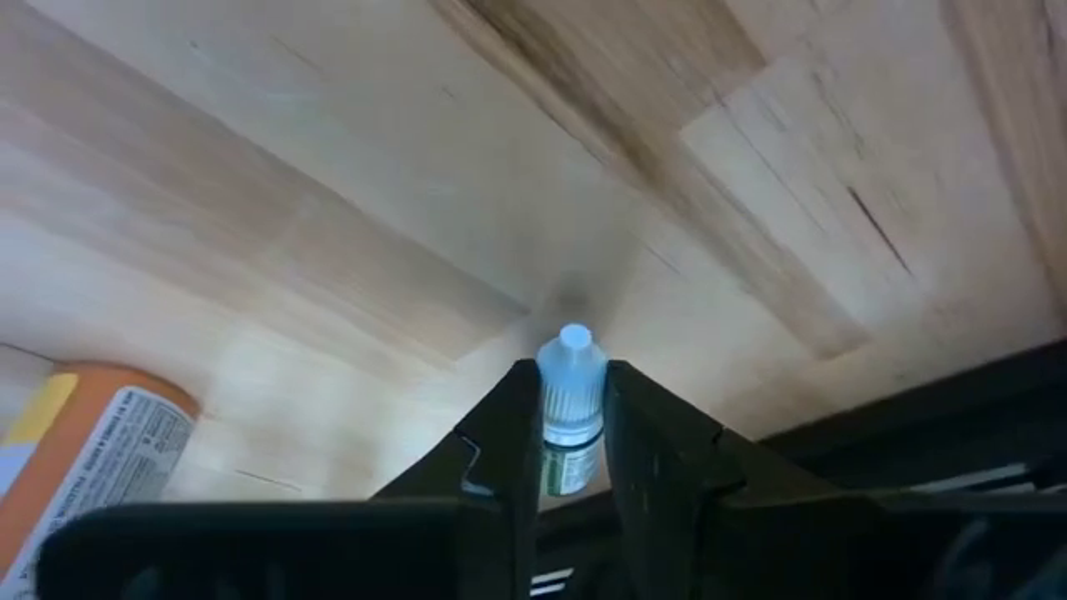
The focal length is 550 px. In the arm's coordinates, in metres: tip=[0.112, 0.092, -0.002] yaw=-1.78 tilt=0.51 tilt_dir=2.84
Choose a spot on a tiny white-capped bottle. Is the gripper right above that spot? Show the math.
Tiny white-capped bottle: at (572, 359)
Where the gripper would land: (583, 391)
Gap right in the image ≈ -0.002 m
Gap up in the image ≈ 0.009 m
Image right, in the arm's axes = (cos(yaw), sin(yaw)) = (cos(-1.78), sin(-1.78)) = (-0.208, -0.978)
Image up, in the arm's axes = (-sin(yaw), cos(yaw)) = (0.978, -0.208)
Move = gap right · image right + gap up · image up = -0.002 · (-0.208, -0.978) + 0.009 · (0.978, -0.208) = (0.009, 0.000) m
New position = tip + move = (0.112, 0.092) + (0.009, 0.000) = (0.121, 0.092) m
Length of the move = √(0.009² + 0.000²) = 0.009 m
Lined up (within 0.02 m)? 0.009 < 0.02, so yes
